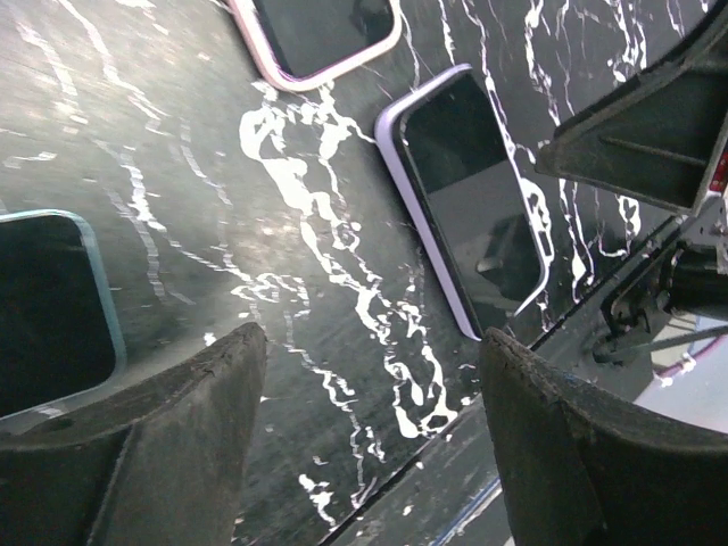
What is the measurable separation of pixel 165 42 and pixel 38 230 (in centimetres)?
8.7

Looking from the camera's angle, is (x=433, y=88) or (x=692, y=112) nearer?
(x=692, y=112)

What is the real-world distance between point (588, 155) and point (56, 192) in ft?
0.770

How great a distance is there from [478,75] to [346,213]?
11.7cm

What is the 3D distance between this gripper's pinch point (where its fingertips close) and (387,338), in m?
0.127

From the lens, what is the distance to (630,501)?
2.33 inches

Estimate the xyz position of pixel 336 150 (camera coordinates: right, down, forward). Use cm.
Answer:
(-1.3, -6.0, 24.2)

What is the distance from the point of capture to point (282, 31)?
8.20 inches

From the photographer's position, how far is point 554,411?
0.085 metres

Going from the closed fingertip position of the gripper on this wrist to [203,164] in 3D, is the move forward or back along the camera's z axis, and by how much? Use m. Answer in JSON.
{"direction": "forward", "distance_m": 0.060}

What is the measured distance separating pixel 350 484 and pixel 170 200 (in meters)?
0.180

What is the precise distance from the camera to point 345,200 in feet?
0.814

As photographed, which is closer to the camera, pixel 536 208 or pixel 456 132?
pixel 456 132

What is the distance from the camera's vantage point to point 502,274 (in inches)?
11.91

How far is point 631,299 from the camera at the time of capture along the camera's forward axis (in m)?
0.397

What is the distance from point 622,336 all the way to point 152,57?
14.99 inches

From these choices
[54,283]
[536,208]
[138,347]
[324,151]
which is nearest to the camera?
[54,283]

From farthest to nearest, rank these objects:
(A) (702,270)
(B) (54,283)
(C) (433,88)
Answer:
(A) (702,270) → (C) (433,88) → (B) (54,283)

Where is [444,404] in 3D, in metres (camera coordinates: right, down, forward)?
(0.051, 0.082, 0.306)

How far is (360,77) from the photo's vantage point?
24.3 cm

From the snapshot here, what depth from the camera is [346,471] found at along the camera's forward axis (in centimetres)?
27.3

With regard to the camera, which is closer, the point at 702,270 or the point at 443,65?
the point at 443,65

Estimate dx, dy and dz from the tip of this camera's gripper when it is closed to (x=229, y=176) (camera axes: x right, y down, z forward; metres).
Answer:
(-0.060, -0.061, 0.067)

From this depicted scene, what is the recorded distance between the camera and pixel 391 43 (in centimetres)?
23.7

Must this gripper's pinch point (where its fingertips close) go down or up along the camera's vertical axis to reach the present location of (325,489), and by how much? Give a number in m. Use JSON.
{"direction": "down", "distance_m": 0.099}

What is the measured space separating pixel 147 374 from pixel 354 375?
104 millimetres

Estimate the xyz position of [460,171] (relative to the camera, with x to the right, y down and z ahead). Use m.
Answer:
(0.054, -0.057, 0.274)
